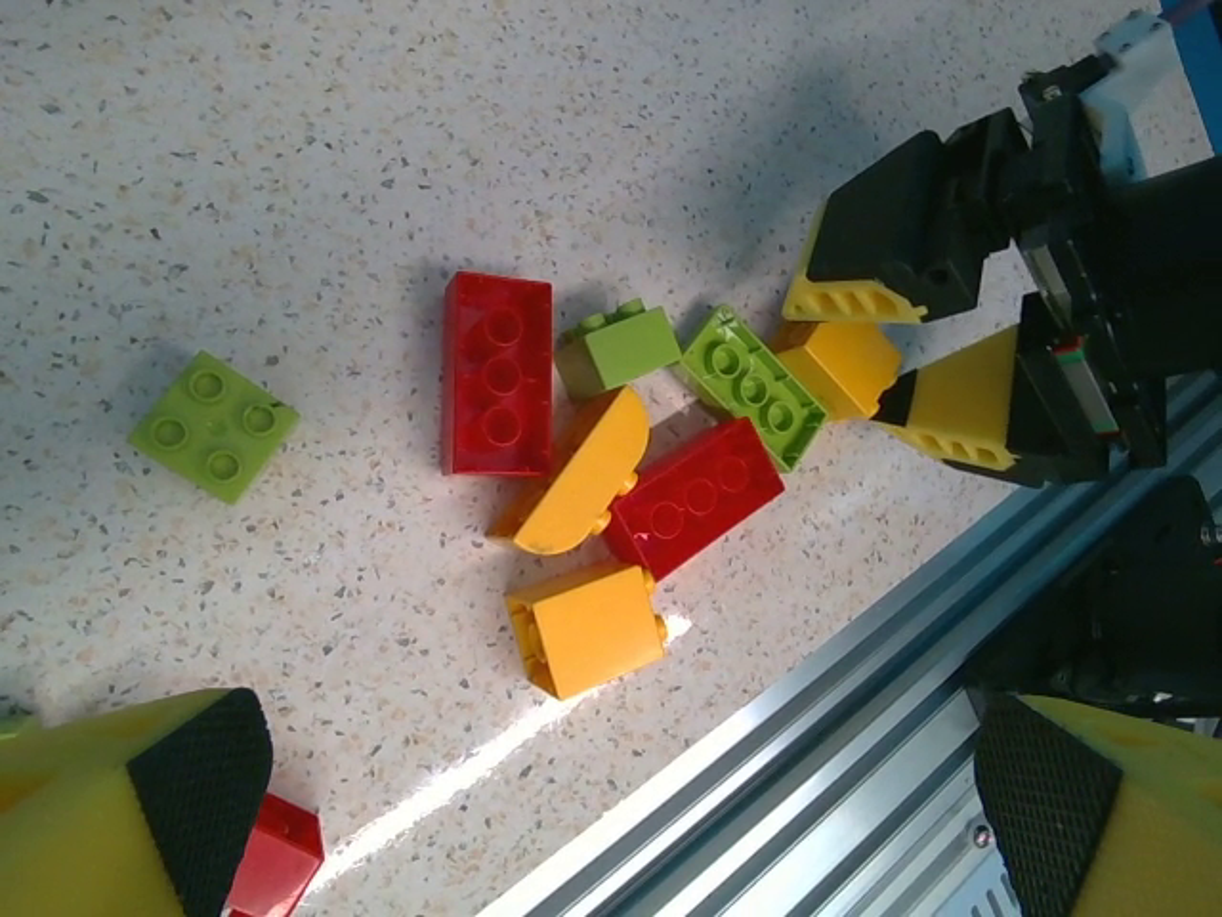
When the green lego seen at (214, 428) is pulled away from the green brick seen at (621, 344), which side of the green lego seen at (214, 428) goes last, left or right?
Right.
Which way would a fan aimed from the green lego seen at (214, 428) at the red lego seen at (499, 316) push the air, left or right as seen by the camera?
Right.
